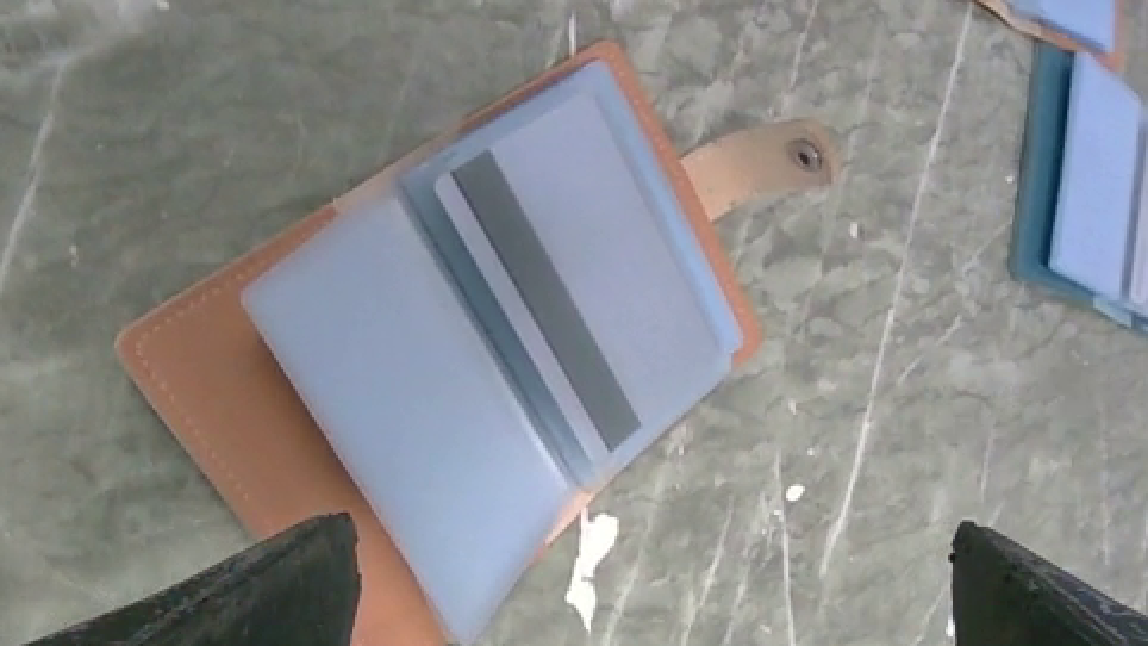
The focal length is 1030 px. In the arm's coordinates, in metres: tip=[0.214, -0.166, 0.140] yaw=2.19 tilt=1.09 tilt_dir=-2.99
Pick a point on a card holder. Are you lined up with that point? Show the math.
Card holder: pixel (201, 365)
Going straight down, the gripper lands at: (379, 506)
Offset right in the image ≈ -0.030 m
Offset up in the image ≈ 0.030 m
Image right, in the arm's axes = (cos(yaw), sin(yaw)) = (cos(2.19), sin(2.19)) = (-0.580, 0.814)
Image up, in the arm's axes = (-sin(yaw), cos(yaw)) = (-0.814, -0.580)
Move = offset right × image right + offset up × image up = -0.030 × (-0.580, 0.814) + 0.030 × (-0.814, -0.580) = (-0.007, -0.042) m
Target = tip + move = (0.214, -0.166) + (-0.007, -0.042) = (0.207, -0.208) m
Length of the move = √((-0.007)² + (-0.042)²) = 0.043 m
Lined up (within 0.02 m)? 0.043 ≥ 0.02, so no
